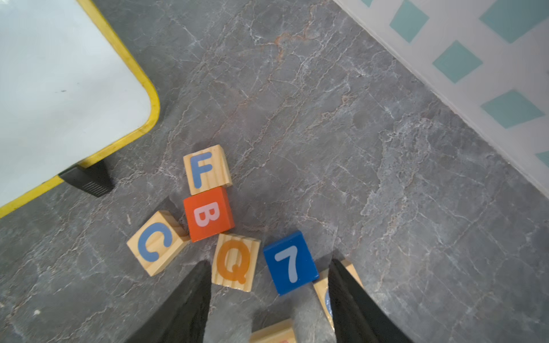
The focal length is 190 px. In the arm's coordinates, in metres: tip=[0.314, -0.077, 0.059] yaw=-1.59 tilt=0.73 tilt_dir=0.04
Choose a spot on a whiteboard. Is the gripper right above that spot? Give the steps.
Whiteboard: pixel (75, 100)
Where the gripper would land: (273, 262)
Error right in the image ≈ -0.125 m
Error up in the image ≈ 0.093 m
Image right, in the arm's axes = (cos(yaw), sin(yaw)) = (cos(-1.59), sin(-1.59)) = (-0.019, -1.000)
Image up, in the arm's axes = (-sin(yaw), cos(yaw)) = (1.000, -0.019)
Move = error right * image right + error up * image up = -0.125 * (-0.019, -1.000) + 0.093 * (1.000, -0.019) = (0.095, 0.123) m
Target = tip + move = (0.314, -0.077) + (0.095, 0.123) = (0.409, 0.046) m
Length of the move = sqrt(0.095^2 + 0.123^2) = 0.155 m
Lined up (within 0.02 m)? 0.155 >= 0.02, so no
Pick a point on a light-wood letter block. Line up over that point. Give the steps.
Light-wood letter block: pixel (235, 257)
Where the gripper would land: (273, 262)
Error right in the image ≈ -0.026 m
Error up in the image ≈ 0.003 m
Image right, in the arm's axes = (cos(yaw), sin(yaw)) = (cos(-1.59), sin(-1.59)) = (-0.019, -1.000)
Image up, in the arm's axes = (-sin(yaw), cos(yaw)) = (1.000, -0.019)
Move = error right * image right + error up * image up = -0.026 * (-0.019, -1.000) + 0.003 * (1.000, -0.019) = (0.003, 0.026) m
Target = tip + move = (0.314, -0.077) + (0.003, 0.026) = (0.317, -0.051) m
Length of the move = sqrt(0.003^2 + 0.026^2) = 0.026 m
Lined up already (within 0.02 m)? 0.026 >= 0.02, so no
